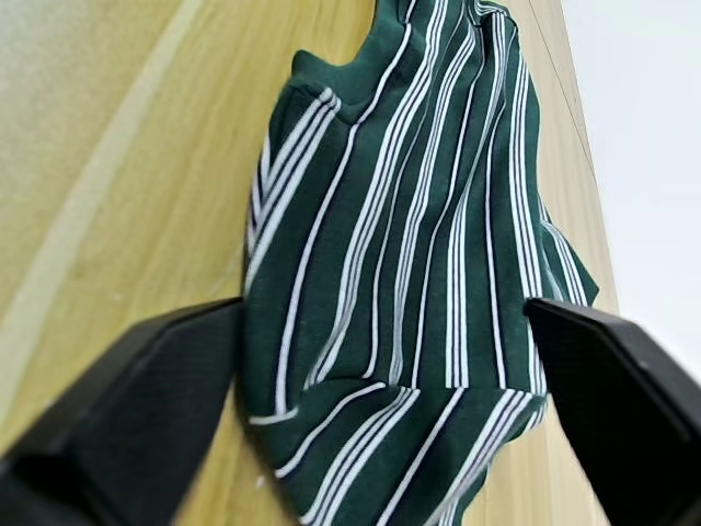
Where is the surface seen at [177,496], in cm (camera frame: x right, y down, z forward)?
(-3.4, 4.1, 6.2)

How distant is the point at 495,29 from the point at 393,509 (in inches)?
13.47

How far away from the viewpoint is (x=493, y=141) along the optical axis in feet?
0.768

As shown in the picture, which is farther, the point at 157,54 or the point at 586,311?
the point at 157,54

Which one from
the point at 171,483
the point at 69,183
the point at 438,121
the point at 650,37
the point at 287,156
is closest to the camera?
the point at 171,483

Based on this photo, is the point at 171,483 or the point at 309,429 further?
the point at 309,429

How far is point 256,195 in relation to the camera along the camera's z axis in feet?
0.380

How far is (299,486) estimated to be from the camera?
106 millimetres

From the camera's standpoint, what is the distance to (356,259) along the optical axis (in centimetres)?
13.3

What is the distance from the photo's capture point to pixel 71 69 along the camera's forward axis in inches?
3.45

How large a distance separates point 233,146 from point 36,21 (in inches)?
2.22

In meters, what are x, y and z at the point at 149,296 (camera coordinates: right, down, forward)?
(-0.057, 0.004, 0.091)

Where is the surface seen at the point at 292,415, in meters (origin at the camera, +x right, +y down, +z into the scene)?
(-0.022, 0.044, 0.107)

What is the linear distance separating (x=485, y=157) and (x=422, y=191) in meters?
0.081

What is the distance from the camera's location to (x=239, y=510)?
10.1 centimetres

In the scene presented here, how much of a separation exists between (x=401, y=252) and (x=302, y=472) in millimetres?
96

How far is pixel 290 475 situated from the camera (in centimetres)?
10.5

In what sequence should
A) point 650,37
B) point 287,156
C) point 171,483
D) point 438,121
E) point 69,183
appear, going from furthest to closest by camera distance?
point 650,37 > point 438,121 > point 287,156 > point 69,183 > point 171,483

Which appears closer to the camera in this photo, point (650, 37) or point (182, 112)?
point (182, 112)

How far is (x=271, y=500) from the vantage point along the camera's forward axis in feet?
0.355

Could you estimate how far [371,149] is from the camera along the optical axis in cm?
14.7

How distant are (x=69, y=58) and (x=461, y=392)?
179 mm

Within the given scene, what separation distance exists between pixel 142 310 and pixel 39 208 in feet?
0.107
